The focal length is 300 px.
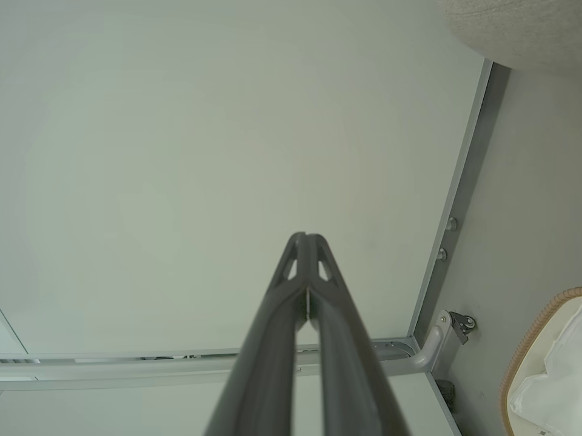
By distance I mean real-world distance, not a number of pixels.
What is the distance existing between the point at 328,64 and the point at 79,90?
46.3 centimetres

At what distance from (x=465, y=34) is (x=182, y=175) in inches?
21.29

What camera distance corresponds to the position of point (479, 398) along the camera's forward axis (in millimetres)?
694

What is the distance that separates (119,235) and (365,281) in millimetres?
621

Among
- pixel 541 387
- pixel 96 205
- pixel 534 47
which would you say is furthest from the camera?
pixel 96 205

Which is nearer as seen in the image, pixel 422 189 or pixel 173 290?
pixel 422 189

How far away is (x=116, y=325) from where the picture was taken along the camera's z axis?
2.659ft

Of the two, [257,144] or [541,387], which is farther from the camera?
[257,144]

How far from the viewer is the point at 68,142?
0.578 metres

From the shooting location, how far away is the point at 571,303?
33.4 cm

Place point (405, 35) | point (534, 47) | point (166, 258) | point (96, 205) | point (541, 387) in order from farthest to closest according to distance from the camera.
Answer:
point (166, 258) > point (96, 205) > point (405, 35) > point (541, 387) > point (534, 47)

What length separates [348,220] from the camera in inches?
27.96

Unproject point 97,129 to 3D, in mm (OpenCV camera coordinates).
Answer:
(-375, -172, 573)

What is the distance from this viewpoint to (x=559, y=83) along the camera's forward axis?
0.475 m

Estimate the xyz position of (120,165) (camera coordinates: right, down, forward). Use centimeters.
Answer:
(-34.8, -10.7, 61.0)

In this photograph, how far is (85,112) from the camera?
558 millimetres

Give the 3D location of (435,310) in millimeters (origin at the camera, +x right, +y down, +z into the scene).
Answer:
(442, 285, 892)

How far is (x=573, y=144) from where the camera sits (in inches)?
18.02

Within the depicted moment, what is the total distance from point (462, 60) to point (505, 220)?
33.8cm

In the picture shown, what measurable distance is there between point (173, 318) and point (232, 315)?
159mm

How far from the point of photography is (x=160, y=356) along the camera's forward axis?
0.878 m

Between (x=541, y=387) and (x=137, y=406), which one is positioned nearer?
(x=541, y=387)

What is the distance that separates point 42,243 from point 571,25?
0.917m
